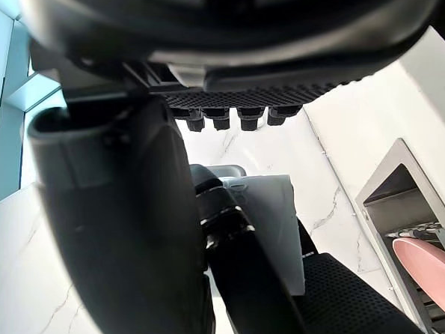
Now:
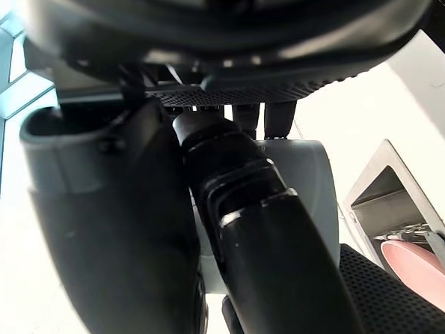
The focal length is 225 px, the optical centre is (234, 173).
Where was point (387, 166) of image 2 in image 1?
[401, 164]
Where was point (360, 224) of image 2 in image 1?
[372, 221]
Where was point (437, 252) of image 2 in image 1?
out of view
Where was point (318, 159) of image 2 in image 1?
moved
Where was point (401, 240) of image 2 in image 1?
[413, 237]
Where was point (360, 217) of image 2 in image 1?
[372, 214]
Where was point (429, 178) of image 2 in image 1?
[441, 177]
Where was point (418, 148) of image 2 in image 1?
[431, 148]
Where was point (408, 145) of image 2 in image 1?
[421, 145]
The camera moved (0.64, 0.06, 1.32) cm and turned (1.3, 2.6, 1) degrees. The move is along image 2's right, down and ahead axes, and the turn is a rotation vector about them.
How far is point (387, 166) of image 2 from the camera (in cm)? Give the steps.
In image 1: (401, 164)
Lens distortion: small
Without the rotation = (401, 164) rotated by (-1.3, -2.6, -1) degrees = (385, 167)
Parallax in x = 385 - 387 = -2 px, too small to triangulate
Depth ~ 24.8 cm
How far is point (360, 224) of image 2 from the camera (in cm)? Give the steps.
In image 1: (372, 221)
Lens distortion: small
Without the rotation = (372, 221) rotated by (-1.3, -2.6, -1) degrees = (360, 223)
Parallax in y = 223 - 224 = -1 px, too small to triangulate
Depth ~ 50.1 cm
